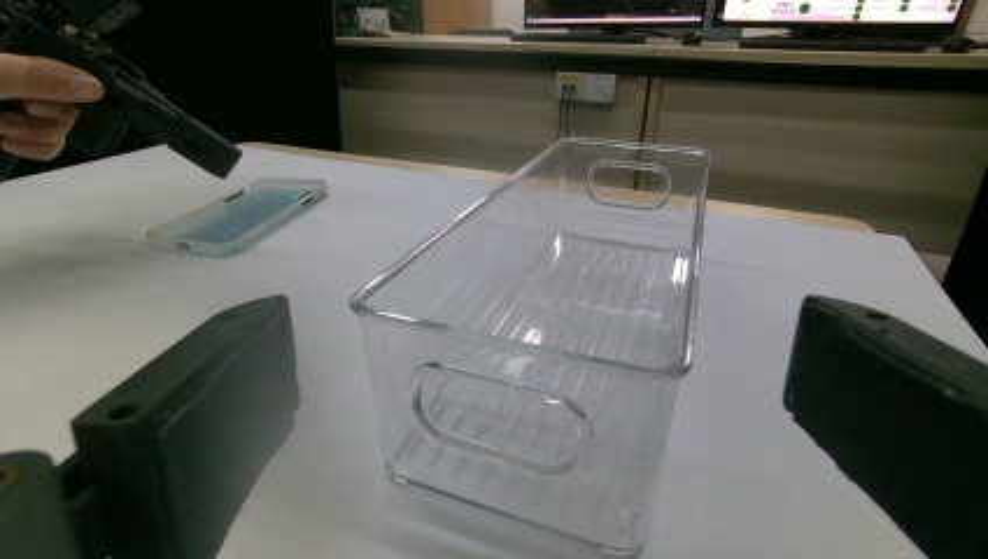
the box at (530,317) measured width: 94 mm.
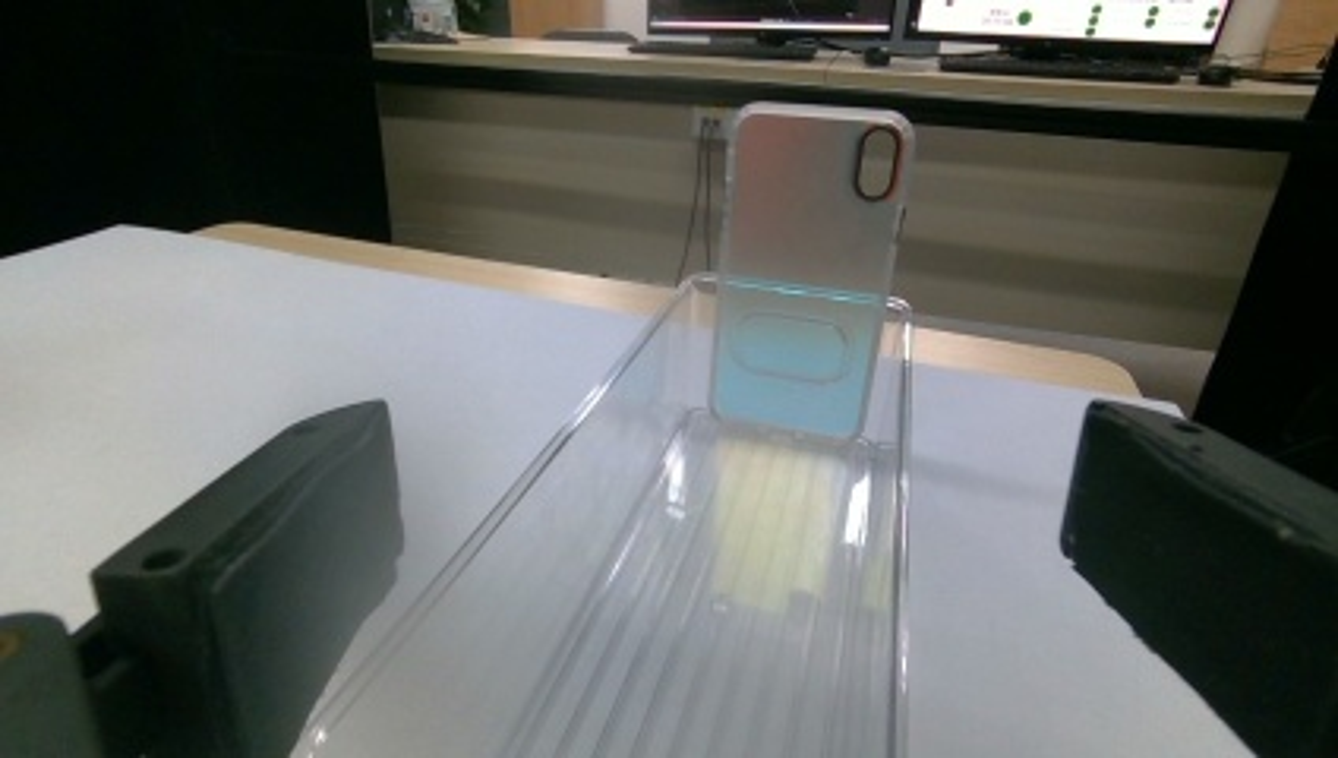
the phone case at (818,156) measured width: 72 mm.
